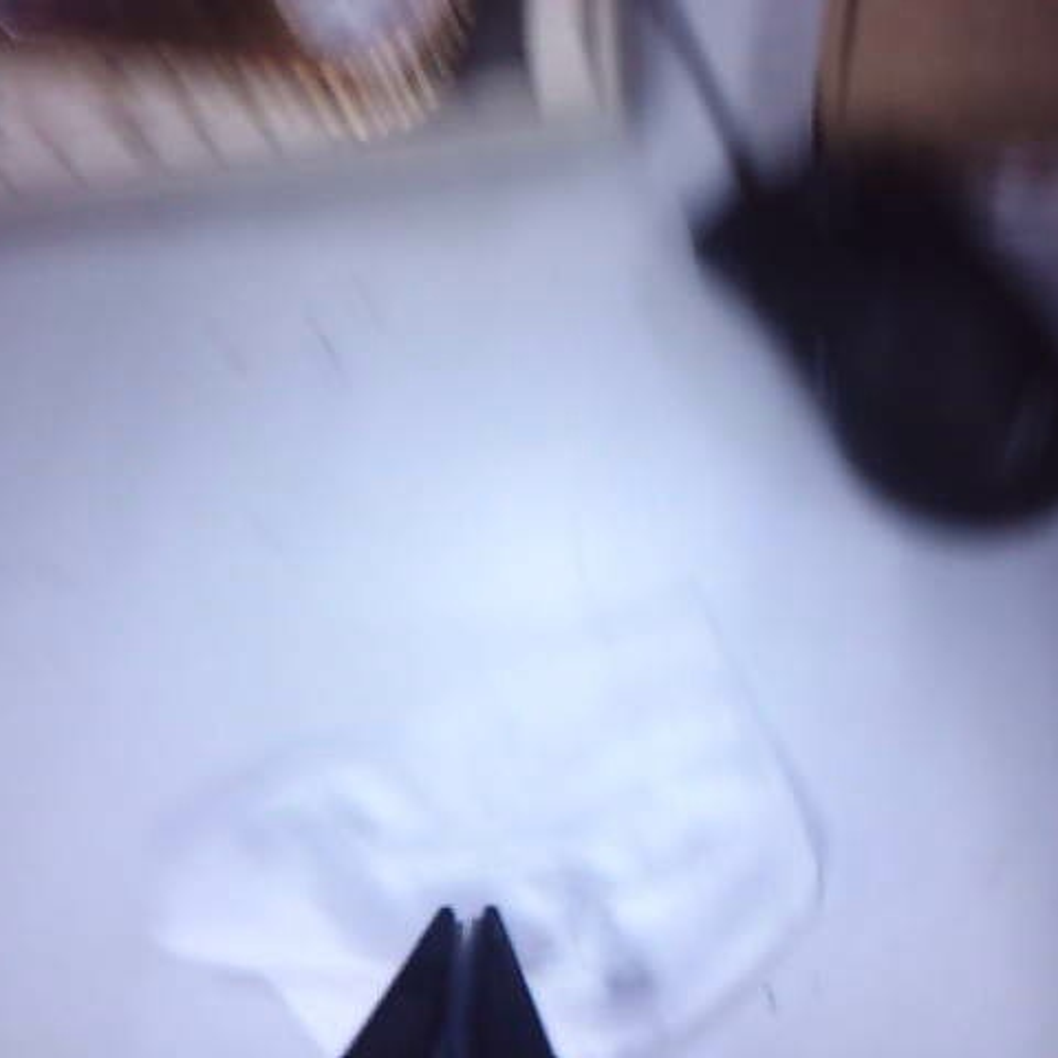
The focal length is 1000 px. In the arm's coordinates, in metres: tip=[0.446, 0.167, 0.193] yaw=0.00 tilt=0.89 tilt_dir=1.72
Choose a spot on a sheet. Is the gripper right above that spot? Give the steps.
Sheet: at (525, 880)
Going straight down, the gripper lands at: (643, 889)
Offset right in the image ≈ -0.029 m
Offset up in the image ≈ 0.001 m
Image right, in the arm's axes = (cos(yaw), sin(yaw)) = (cos(0.00), sin(0.00)) = (1.000, 0.000)
Image up, in the arm's axes = (-sin(yaw), cos(yaw)) = (0.000, 1.000)
Move = offset right · image right + offset up · image up = -0.029 · (1.000, 0.000) + 0.001 · (0.000, 1.000) = (-0.029, 0.001) m
New position = tip + move = (0.446, 0.167) + (-0.029, 0.001) = (0.417, 0.168) m
Distance to move = √((-0.029)² + 0.001²) = 0.029 m
Lined up (within 0.02 m)? 0.029 ≥ 0.02, so no
